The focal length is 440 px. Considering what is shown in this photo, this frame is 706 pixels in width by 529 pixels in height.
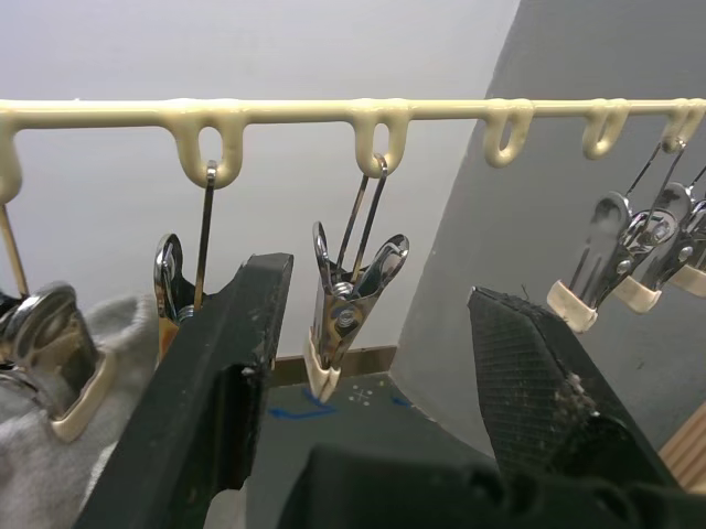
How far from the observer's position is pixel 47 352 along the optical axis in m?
0.120

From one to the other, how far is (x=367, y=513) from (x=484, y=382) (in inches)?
2.01

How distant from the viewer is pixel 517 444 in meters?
0.078

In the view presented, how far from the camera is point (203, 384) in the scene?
63mm

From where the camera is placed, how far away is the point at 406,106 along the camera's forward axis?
14.1 cm

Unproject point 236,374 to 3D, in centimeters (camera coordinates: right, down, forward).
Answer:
(-1.7, 1.6, 6.5)

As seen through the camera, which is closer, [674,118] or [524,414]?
[524,414]

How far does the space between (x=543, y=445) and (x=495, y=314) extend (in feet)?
0.102

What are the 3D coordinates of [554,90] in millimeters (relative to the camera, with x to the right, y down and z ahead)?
(365, -319, 773)

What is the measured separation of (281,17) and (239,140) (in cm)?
67.1

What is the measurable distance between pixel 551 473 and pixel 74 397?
131mm

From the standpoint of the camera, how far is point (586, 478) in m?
0.067

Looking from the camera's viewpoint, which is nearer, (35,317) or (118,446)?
(118,446)

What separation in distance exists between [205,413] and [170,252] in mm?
94

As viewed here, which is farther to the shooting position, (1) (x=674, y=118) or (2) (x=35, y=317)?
(1) (x=674, y=118)

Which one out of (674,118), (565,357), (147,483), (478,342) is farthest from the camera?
(674,118)

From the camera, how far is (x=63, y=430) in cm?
12.5

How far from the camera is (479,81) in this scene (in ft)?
3.012

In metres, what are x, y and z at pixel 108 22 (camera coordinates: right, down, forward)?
(-0.338, -0.339, 0.589)

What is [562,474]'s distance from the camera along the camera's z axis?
0.219 ft

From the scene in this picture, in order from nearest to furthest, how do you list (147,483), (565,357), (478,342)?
(147,483), (565,357), (478,342)

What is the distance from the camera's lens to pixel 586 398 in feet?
0.217
